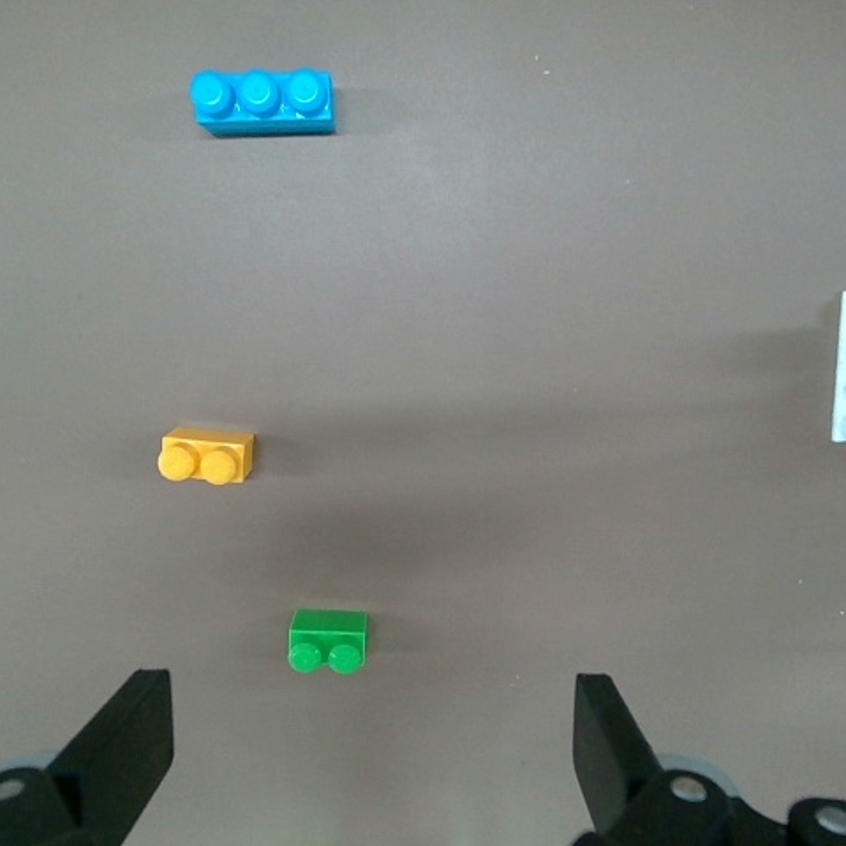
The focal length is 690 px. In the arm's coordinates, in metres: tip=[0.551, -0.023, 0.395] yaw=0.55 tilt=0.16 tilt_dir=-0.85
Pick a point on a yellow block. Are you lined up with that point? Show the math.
Yellow block: pixel (208, 457)
Where the gripper would land: (392, 388)
Error right in the picture: about -0.139 m
Error up in the picture: about -0.040 m
Picture right, in the arm's axes = (cos(yaw), sin(yaw)) = (cos(0.55), sin(0.55)) = (0.853, 0.523)
Picture up, in the arm's axes = (-sin(yaw), cos(yaw)) = (-0.523, 0.853)
Move = error right * picture right + error up * picture up = -0.139 * (0.853, 0.523) + (-0.040) * (-0.523, 0.853) = (-0.098, -0.107) m
Goal = tip + move = (0.551, -0.023) + (-0.098, -0.107) = (0.453, -0.130) m
Distance to move = sqrt((-0.098)^2 + (-0.107)^2) = 0.145 m
Lined up (within 0.02 m)? 0.145 >= 0.02, so no
